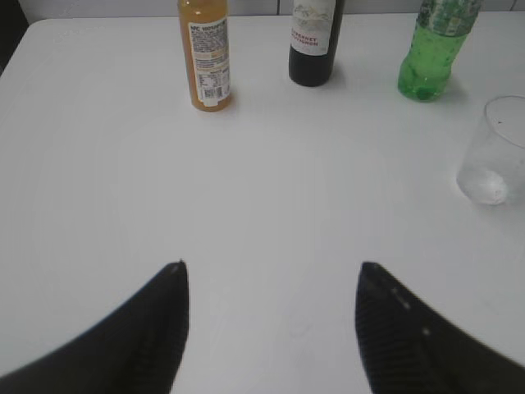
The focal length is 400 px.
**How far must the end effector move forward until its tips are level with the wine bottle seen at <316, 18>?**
Around 400 mm to go.

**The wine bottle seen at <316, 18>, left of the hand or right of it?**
Right for the wine bottle seen at <316, 18>.

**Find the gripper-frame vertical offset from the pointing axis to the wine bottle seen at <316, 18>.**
It's 89 mm up.

